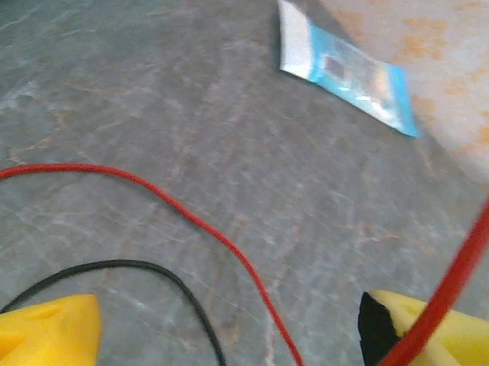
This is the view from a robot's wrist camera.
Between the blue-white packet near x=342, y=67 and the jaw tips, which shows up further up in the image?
The blue-white packet near x=342, y=67.

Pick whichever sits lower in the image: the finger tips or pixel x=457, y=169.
The finger tips.

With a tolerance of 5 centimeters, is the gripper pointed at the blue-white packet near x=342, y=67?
No.

